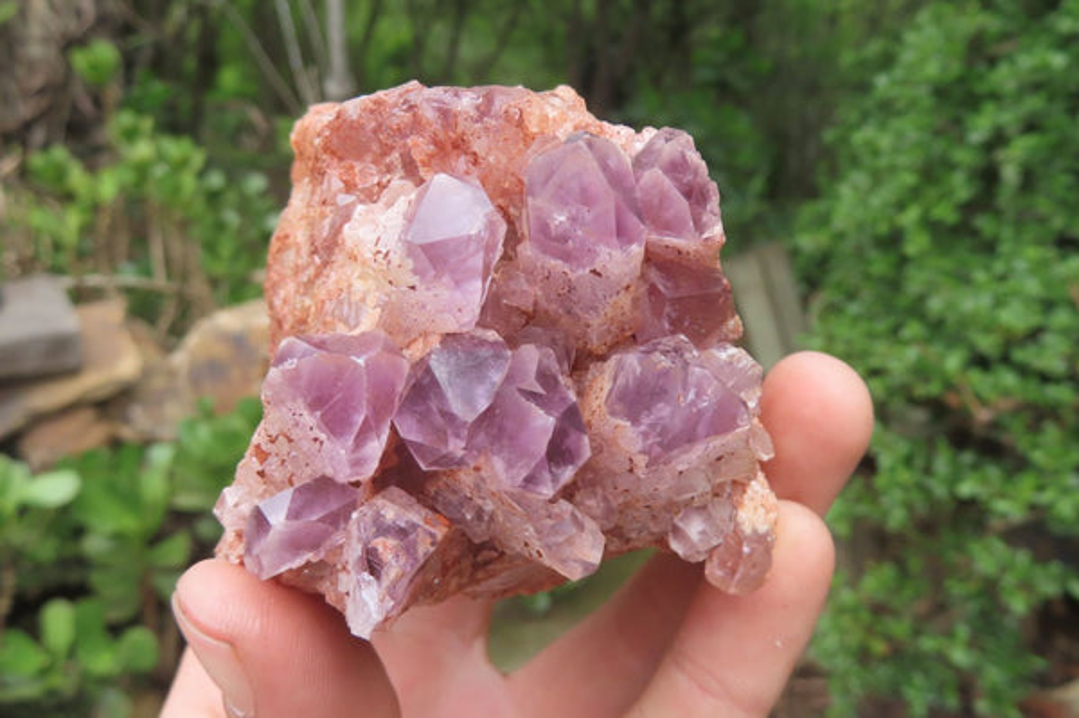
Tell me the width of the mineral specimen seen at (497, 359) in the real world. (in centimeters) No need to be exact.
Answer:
8 cm
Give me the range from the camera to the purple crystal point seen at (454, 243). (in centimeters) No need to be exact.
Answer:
The camera is 20 cm from the purple crystal point seen at (454, 243).
